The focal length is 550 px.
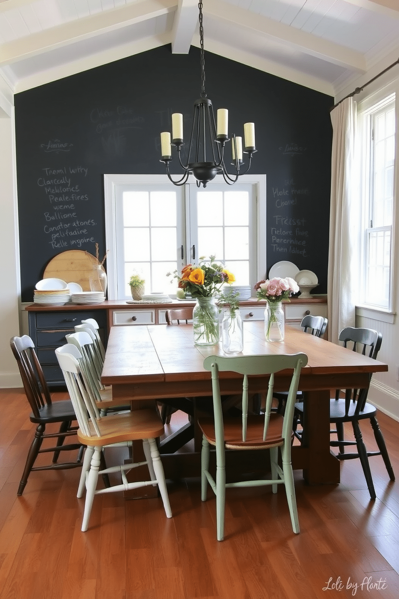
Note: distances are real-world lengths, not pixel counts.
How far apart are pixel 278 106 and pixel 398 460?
383 cm

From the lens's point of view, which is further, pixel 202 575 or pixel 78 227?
pixel 78 227

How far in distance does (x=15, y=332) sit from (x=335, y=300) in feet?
10.3

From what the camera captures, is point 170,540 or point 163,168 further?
point 163,168

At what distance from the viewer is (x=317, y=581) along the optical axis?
6.89 feet

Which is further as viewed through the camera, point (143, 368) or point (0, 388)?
point (0, 388)

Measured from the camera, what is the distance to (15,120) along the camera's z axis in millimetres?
5465

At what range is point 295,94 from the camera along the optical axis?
570cm

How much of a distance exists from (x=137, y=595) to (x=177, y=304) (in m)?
3.39

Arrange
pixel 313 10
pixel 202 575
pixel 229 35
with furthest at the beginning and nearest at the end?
pixel 229 35 → pixel 313 10 → pixel 202 575

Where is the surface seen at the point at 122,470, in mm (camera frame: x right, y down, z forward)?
(-383, 844, 2699)

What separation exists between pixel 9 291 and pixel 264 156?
2.96 metres

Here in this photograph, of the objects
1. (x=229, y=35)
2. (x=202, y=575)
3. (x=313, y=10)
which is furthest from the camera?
(x=229, y=35)

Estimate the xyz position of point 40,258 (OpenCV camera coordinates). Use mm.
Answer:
(-1627, -423, 5598)

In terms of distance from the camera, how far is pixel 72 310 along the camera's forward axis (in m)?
5.18

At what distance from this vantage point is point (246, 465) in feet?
9.84

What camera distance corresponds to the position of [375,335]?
315 centimetres

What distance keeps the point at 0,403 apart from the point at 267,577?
347 cm

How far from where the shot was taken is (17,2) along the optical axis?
3.81 metres

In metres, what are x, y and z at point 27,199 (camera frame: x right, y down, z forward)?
(-1.74, -1.01, 5.53)

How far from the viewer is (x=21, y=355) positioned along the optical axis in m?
3.15

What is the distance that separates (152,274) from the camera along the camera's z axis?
226 inches

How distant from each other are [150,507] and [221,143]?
2.05 metres
